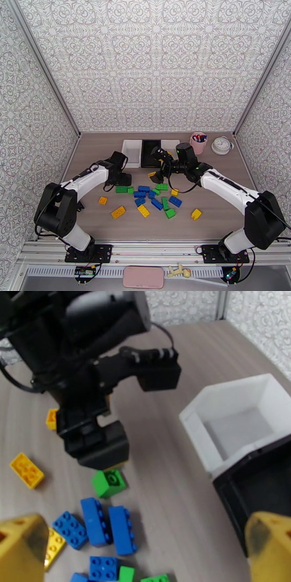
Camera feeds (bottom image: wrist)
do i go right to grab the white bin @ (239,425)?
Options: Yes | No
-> Yes
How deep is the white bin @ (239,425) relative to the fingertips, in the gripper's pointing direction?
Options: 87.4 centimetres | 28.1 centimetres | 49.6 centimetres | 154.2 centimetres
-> 28.1 centimetres
